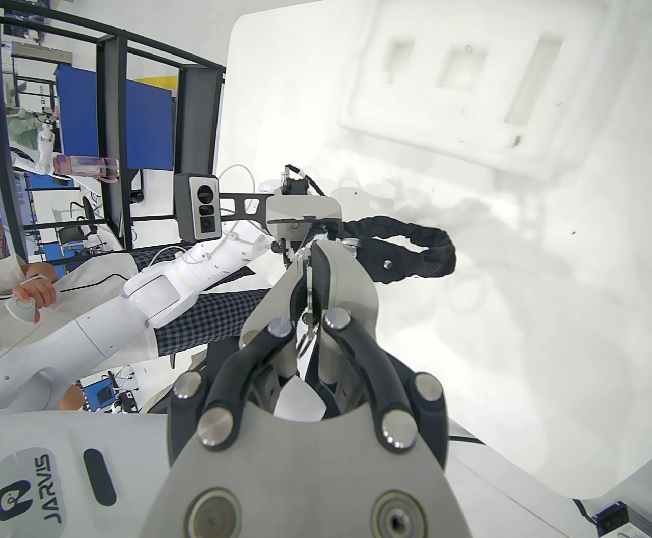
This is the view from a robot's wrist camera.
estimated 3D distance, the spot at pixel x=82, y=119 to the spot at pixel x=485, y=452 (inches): 107.3
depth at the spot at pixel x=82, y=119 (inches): 53.0
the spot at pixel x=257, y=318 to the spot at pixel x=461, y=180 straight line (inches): 14.3
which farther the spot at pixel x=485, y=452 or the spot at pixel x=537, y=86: spot at pixel x=485, y=452
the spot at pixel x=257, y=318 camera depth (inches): 3.5
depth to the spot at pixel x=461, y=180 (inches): 13.3
